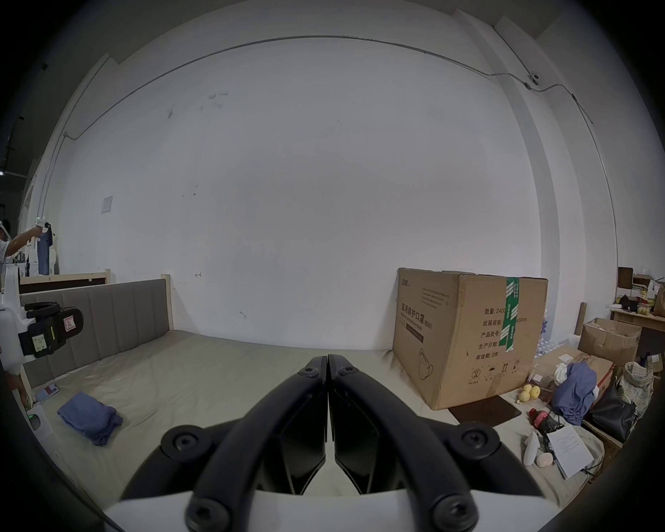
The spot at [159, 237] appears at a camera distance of 1.126 m.
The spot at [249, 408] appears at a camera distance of 0.537 m.
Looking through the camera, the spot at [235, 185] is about 1.134 m away.
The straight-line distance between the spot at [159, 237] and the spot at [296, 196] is 1.059 m.
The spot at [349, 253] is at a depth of 1.155 m.
